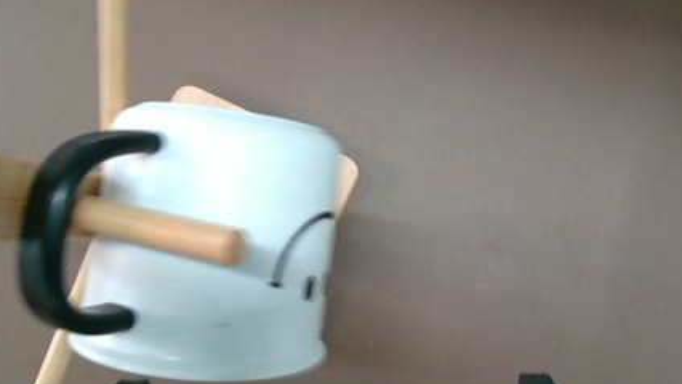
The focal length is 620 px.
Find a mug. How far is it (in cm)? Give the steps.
Location: (165, 316)
Endpoints: (22, 230), (332, 252)
Size in pixels = √((332 - 22)² + (252 - 230)²) = 311 px
Physical size ≈ 10.6 cm
Distance from the camera = focal length × physical size / size in pixels = 620 × 10.6 / 311 = 21.1 cm
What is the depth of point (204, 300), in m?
0.20
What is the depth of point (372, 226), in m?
0.49
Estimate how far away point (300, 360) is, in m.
0.23
